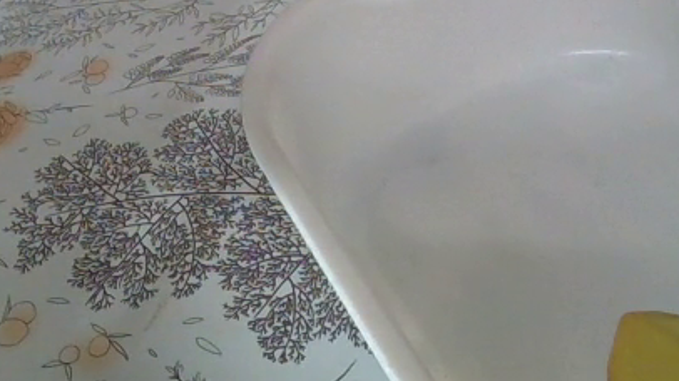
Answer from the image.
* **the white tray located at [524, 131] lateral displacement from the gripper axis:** 3.2 in right
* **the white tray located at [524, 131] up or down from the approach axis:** down
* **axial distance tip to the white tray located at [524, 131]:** 4.7 in
